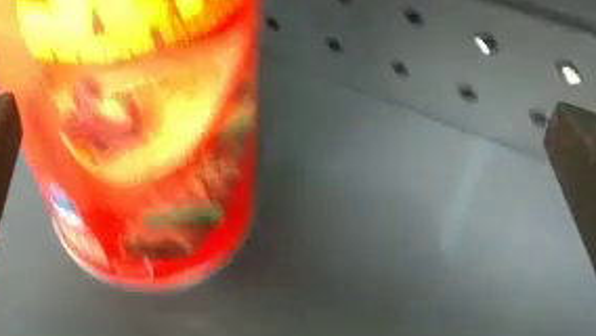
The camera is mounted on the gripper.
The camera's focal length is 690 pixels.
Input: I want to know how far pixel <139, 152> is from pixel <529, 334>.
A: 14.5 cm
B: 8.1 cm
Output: A
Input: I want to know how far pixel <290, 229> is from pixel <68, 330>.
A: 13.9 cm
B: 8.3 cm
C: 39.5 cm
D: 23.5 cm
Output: B
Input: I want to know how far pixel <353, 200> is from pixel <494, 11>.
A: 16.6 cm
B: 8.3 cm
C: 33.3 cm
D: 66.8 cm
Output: B
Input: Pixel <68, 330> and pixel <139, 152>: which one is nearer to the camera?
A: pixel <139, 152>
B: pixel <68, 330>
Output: A
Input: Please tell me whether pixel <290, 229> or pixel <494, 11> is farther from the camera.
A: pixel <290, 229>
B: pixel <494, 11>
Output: A
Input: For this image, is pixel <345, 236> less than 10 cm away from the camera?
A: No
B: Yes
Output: A
